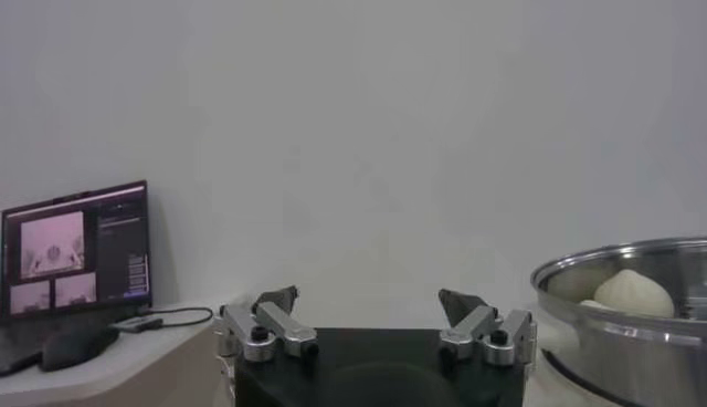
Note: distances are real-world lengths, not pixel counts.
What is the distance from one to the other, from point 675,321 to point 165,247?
31.77 inches

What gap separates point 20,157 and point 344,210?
77.5 cm

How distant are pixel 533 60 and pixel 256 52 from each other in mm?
519

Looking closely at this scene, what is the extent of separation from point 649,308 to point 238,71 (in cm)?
75.8

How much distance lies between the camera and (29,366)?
1.546ft

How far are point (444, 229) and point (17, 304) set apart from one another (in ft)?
2.960

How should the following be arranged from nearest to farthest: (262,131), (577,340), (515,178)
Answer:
1. (577,340)
2. (515,178)
3. (262,131)

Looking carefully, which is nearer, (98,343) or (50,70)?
(98,343)

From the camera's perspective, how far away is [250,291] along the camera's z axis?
728mm

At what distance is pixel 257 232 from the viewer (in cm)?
72.5

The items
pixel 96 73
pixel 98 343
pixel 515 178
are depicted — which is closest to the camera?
pixel 98 343

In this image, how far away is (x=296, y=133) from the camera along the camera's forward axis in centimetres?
70.9

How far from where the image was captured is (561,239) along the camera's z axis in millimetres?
617

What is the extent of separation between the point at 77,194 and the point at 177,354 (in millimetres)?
502

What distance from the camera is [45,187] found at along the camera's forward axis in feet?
2.689

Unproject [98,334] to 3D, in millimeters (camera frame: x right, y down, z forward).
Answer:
(-349, 175, 489)

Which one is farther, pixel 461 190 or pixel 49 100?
pixel 49 100

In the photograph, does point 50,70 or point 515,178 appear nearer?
point 515,178

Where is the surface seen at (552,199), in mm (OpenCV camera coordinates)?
(339, -9, 619)

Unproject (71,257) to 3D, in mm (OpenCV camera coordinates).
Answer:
(-595, 109, 753)

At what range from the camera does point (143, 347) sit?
0.479 m

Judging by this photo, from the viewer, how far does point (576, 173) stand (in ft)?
2.003

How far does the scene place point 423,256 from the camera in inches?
26.11
